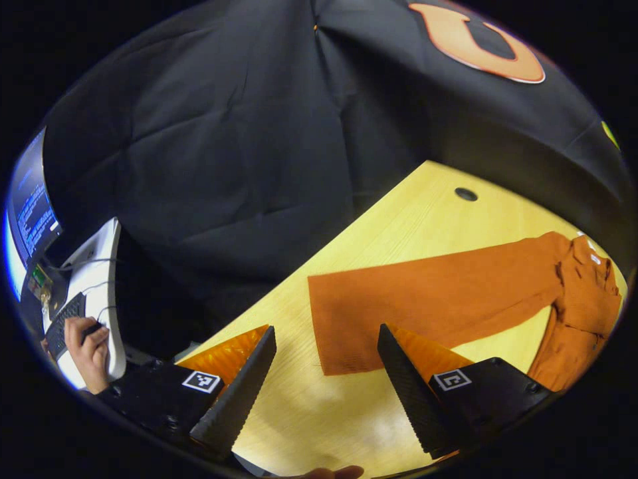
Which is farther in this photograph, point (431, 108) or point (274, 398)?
point (431, 108)

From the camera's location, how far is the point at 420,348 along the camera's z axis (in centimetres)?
9.9

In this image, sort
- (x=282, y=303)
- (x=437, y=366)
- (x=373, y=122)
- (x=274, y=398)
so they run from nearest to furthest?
1. (x=437, y=366)
2. (x=274, y=398)
3. (x=282, y=303)
4. (x=373, y=122)

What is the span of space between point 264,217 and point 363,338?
48.9cm

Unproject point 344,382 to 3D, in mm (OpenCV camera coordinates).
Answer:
(20, 138, 141)

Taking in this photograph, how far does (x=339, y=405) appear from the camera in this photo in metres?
0.124

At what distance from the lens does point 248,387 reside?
79 millimetres

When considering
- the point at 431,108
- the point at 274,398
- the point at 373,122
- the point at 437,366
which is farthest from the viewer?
the point at 373,122

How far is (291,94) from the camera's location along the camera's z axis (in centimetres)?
39.3

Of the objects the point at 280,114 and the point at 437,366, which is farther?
the point at 280,114

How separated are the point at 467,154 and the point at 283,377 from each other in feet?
1.972

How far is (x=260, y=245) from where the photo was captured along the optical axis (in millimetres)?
630

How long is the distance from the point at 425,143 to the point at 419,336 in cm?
54.3

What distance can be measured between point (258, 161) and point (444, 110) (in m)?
0.470

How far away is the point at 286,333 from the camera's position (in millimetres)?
179

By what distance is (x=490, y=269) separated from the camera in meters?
0.214

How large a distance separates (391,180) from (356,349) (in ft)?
1.838

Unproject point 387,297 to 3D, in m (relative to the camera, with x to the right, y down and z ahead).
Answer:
(0.072, 0.069, 0.206)

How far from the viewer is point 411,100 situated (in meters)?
0.366

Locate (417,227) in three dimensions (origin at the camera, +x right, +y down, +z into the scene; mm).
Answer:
(156, -22, 310)

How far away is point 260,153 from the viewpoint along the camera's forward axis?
47.4 centimetres

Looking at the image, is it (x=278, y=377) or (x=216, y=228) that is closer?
(x=278, y=377)

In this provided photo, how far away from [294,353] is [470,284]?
0.215 metres
